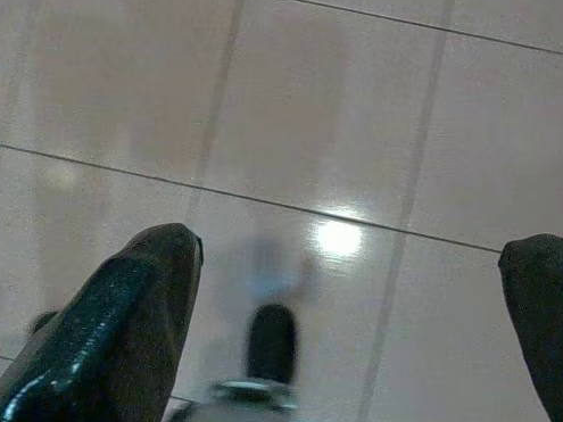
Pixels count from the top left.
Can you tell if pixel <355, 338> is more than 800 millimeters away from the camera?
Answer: no
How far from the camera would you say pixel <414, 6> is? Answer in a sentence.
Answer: Pixel <414, 6> has a depth from the camera of 67.6 centimeters.
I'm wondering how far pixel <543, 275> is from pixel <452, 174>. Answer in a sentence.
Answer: Pixel <543, 275> lies at a distance from pixel <452, 174> of about 60.5 centimeters.
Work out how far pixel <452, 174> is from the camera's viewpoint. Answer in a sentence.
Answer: Along the camera's viewing axis, pixel <452, 174> is 65.1 centimeters out.
